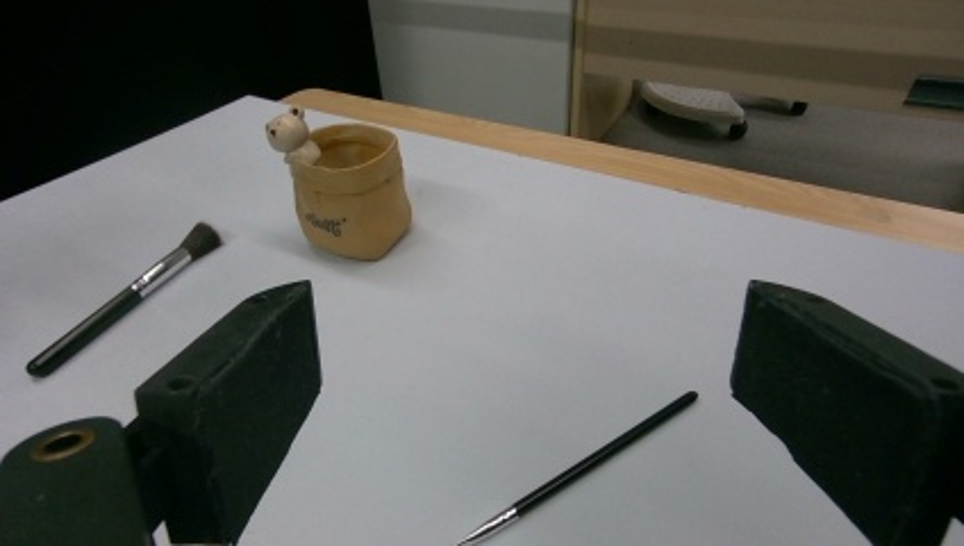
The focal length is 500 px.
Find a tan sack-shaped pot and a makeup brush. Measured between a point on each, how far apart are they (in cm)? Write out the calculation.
Tan sack-shaped pot: at (353, 208), depth ~ 33.4 cm
Makeup brush: at (203, 240), depth ~ 38.0 cm
Difference in the image plane ~ 13.0 cm
Depth difference = 38.0 - 33.4 = 4.6 cm
Straight-line distance = sqrt(difference in the image plane**2 + depth difference**2) = sqrt(13.0**2 + 4.6**2) = 13.8 cm
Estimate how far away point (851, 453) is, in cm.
7.2
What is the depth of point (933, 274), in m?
0.318
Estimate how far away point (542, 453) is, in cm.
24.1
